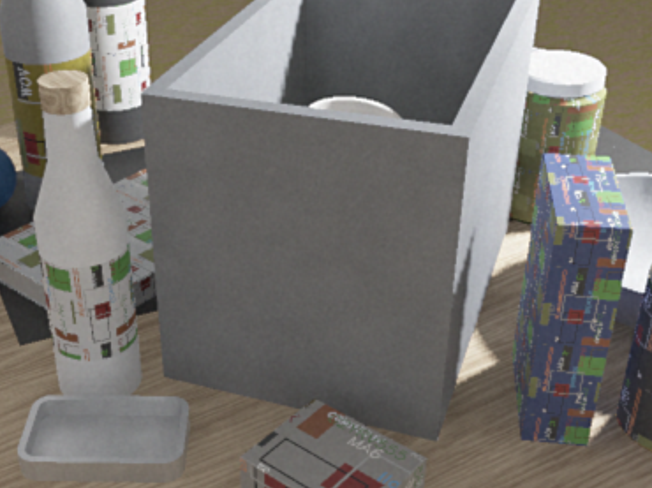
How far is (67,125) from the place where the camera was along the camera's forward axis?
1.922ft

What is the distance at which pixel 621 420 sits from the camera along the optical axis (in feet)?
2.195

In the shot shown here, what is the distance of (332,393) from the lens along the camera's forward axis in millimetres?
666

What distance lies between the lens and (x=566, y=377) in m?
0.633

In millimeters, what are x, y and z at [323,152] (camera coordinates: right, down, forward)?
(-2, -53, 577)

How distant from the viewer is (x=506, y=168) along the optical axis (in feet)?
2.595

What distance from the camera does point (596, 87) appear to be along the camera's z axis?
2.786 ft

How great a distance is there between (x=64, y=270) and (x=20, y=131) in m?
0.301

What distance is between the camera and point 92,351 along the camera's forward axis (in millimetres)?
654

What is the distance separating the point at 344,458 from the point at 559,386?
0.479 ft

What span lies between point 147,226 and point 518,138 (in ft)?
1.070

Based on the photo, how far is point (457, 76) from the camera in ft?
2.745

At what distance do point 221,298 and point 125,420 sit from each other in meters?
0.107

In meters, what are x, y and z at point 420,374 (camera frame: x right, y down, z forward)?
(0.060, 0.083, 0.635)

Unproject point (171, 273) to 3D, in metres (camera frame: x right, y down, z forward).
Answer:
(-0.104, 0.020, 0.658)

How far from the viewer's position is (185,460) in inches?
24.96
